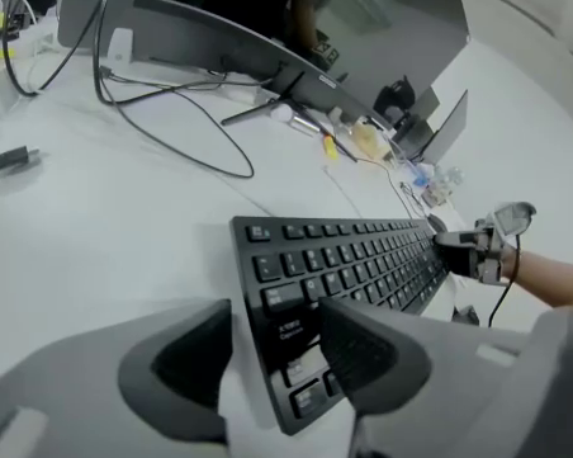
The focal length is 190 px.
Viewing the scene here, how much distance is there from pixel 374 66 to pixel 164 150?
394 mm

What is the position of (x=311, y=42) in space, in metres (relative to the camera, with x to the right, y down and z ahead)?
(0.041, -0.273, 0.206)

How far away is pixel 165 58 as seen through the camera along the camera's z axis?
22.2 centimetres

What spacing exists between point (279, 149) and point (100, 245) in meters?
0.24

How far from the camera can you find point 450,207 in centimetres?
106.7

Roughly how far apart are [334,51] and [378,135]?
36.0 centimetres

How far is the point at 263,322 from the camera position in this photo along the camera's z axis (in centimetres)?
10.4

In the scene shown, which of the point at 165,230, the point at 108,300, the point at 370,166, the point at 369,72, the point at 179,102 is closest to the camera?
the point at 108,300

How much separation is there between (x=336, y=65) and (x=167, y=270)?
377 mm

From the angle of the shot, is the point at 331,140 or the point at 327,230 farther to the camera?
the point at 331,140

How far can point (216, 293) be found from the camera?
12.1 cm

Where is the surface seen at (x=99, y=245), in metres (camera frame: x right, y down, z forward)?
(-0.116, 0.013, 0.089)

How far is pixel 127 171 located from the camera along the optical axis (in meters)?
0.12

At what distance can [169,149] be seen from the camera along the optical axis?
147 mm

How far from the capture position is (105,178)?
10.6cm

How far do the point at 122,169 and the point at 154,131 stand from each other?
0.208 ft

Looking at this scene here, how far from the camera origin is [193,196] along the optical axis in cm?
14.6

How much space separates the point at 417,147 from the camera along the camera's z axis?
2.948ft

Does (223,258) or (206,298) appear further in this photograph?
(223,258)

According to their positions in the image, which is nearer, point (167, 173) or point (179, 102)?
point (167, 173)

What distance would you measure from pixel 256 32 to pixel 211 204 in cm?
23.9

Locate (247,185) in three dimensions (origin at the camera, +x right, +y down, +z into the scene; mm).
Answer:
(-39, -43, 186)

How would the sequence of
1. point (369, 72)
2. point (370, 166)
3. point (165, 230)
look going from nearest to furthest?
point (165, 230), point (369, 72), point (370, 166)
